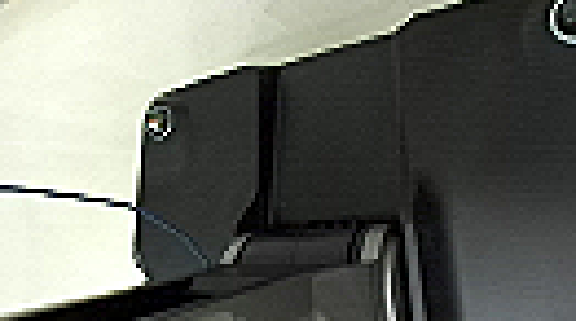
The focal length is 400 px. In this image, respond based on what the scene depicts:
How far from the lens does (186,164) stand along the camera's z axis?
0.585 m

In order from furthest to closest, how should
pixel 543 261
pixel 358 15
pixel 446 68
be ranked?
pixel 358 15, pixel 446 68, pixel 543 261

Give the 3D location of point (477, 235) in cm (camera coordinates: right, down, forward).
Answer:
(18.2, 7.2, 37.1)

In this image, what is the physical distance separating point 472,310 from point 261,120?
1.107ft

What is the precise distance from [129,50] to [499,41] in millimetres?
937

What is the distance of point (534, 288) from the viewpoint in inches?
13.74

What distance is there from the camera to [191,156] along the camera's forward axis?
58.3cm

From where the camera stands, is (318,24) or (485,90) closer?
(485,90)

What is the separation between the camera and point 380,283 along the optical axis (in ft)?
1.089

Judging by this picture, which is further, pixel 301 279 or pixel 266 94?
pixel 266 94

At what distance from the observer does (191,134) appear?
59.1 cm

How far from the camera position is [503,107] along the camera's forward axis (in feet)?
1.255

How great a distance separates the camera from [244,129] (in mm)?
544

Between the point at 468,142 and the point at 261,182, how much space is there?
25.5 centimetres

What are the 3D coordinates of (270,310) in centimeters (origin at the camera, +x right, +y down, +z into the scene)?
(-1.0, 9.0, 23.8)

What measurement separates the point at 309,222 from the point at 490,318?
0.225m

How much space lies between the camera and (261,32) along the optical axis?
2.874 ft

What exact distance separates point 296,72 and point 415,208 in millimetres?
279

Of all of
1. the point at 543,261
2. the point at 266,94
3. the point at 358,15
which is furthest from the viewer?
the point at 358,15

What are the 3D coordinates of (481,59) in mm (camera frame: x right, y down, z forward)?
(197, -103, 397)

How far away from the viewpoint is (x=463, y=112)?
39.6 centimetres

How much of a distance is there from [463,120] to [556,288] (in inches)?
6.93

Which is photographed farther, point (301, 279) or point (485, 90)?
point (485, 90)
